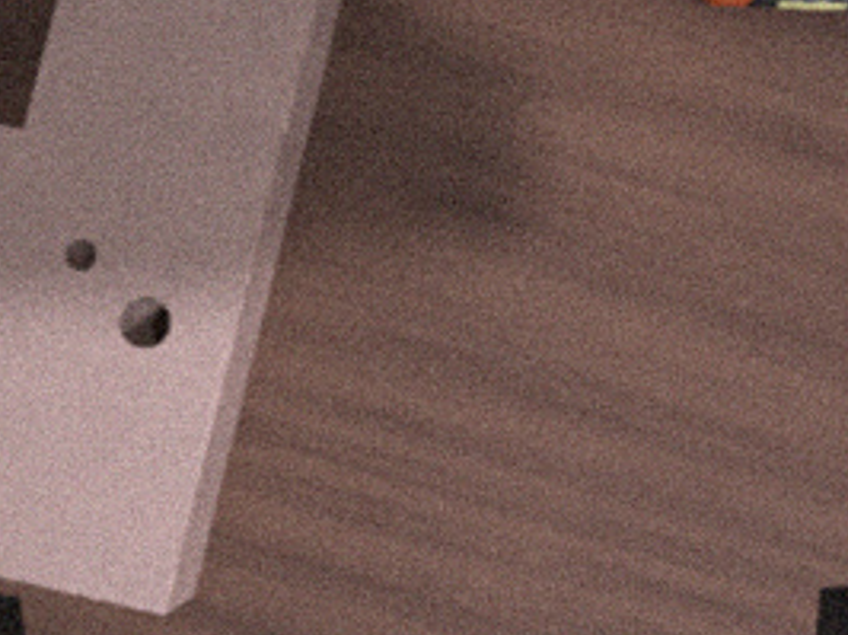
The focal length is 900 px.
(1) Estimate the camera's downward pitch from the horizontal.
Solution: About 83°.
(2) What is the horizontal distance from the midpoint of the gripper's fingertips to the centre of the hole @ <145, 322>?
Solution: About 7cm.
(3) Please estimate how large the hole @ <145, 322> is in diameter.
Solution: About 1cm.
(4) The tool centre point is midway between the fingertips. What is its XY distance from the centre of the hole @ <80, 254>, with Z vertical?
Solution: About 9cm.
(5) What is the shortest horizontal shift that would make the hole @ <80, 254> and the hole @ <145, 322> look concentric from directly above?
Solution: About 2cm.
